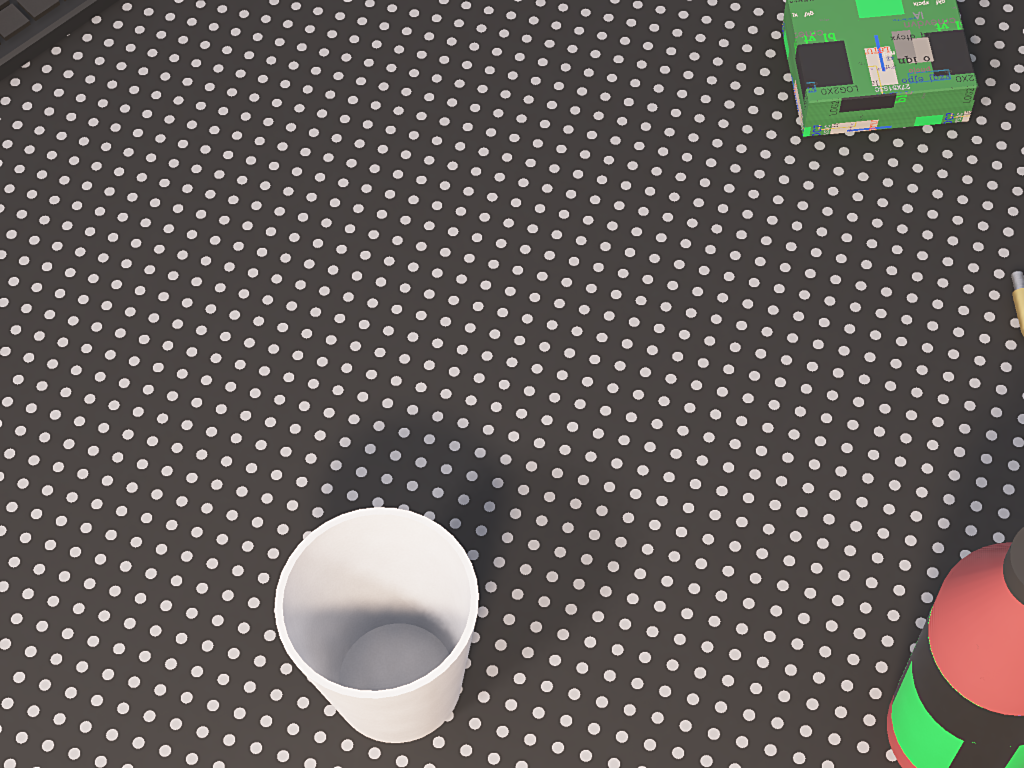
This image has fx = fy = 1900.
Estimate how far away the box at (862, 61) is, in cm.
92.9
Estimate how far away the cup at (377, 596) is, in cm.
81.2
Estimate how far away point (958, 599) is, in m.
0.688
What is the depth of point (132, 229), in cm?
94.7
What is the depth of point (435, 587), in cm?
79.9
